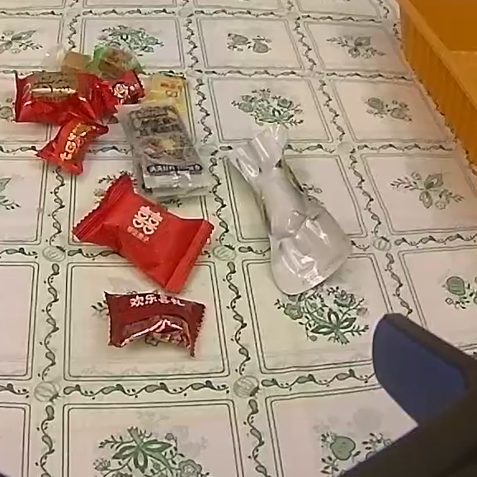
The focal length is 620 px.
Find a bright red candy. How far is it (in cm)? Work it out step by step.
Pixel: (162, 241)
Edges: (98, 204), (195, 259)
Size in the image = √((195 - 98)² + (259 - 204)²) = 112 px
Real size ≈ 6.4 cm
Depth = focal length × real size / size in the image = 620 × 6.4 / 112 = 35.4 cm
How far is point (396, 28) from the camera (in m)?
0.565
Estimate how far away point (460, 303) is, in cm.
34.5
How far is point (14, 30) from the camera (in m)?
0.517
